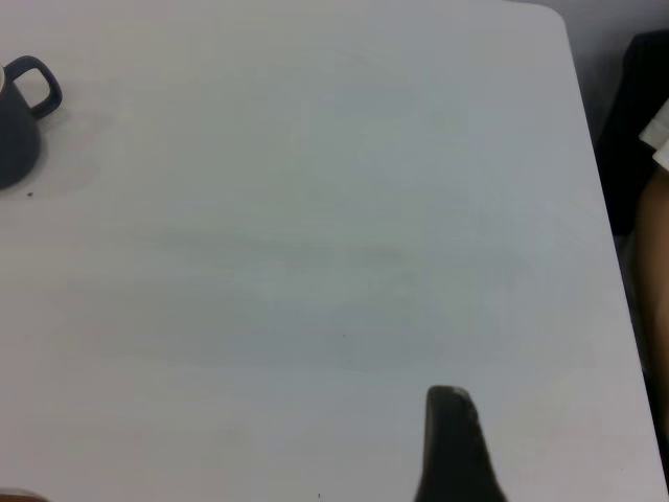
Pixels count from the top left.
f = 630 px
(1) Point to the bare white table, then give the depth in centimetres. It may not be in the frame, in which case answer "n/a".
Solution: x=314, y=263, 53.2 centimetres
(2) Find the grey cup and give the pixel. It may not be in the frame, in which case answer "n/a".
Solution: x=16, y=126
